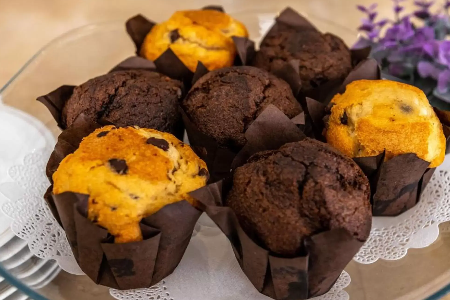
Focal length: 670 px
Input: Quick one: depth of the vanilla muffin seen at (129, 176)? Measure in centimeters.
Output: 33.2 cm
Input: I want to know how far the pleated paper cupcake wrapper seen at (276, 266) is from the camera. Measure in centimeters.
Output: 32.6 cm
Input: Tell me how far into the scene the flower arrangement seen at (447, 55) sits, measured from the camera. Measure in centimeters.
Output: 44.0 cm
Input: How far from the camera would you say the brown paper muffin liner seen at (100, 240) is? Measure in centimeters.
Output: 32.4 cm
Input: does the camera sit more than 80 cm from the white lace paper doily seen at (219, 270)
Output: No
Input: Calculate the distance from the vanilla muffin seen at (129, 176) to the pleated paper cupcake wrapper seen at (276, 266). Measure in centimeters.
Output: 8.5 cm
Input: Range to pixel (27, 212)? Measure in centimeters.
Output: 36.5 cm
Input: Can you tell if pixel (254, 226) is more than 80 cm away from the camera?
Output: No
